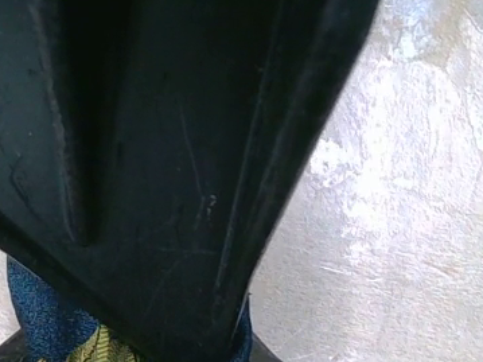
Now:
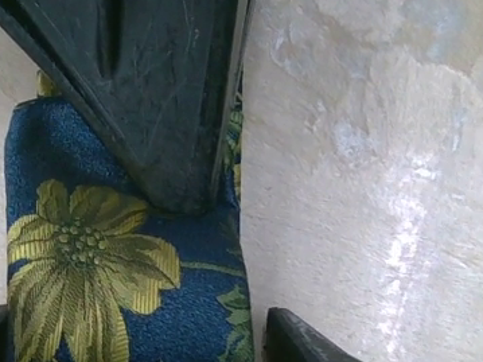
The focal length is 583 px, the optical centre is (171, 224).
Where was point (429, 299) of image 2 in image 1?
[411, 312]
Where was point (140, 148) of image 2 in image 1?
moved
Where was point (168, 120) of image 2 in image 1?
moved
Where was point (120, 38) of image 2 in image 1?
moved
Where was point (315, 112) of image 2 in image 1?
hidden
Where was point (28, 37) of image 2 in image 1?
moved
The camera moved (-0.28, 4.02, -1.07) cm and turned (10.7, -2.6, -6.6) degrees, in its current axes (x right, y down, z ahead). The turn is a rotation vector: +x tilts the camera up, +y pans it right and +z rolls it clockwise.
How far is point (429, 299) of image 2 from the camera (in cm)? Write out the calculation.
In image 1: (411, 312)
Lens distortion: small
Corrected for the turn = (411, 312) rotated by (-10.7, 2.6, 6.6) degrees = (437, 462)
Parallax in y = 462 - 299 = 163 px
Pixels from centre = 462 - 224 = 238 px
Depth = (focal length * move down - pixels from centre * move ahead) / parallax = (583 * 4.02 - 238 * (-1.07)) / 163 = (2343.66 - (-254.66)) / 163 = 2598.32 / 163 = 15.9 cm
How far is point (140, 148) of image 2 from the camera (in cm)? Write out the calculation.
In image 1: it moved, so can't triangulate
Estimated depth: about 11.5 cm
